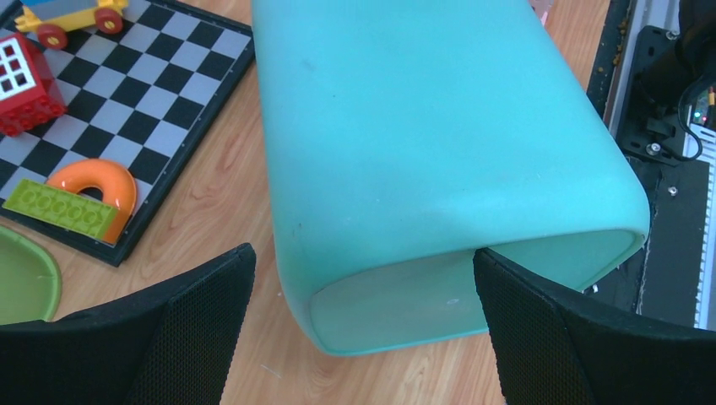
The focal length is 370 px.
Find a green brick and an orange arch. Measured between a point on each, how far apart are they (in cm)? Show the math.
Green brick: pixel (40, 202), depth ≈ 33.8 cm
Orange arch: pixel (93, 173), depth ≈ 36.4 cm
Offset across the image ≈ 4.2 cm
Depth offset = 36.4 - 33.8 = 2.6 cm
Total distance = √(offset across the image² + depth offset²) = √(4.2² + 2.6²) = 4.9 cm
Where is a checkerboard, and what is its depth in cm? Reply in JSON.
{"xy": [148, 79], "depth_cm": 42.1}
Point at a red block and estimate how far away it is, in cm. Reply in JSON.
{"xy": [30, 97], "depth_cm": 37.2}
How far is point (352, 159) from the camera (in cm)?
14.3
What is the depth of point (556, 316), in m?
0.09
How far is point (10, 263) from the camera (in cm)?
35.1
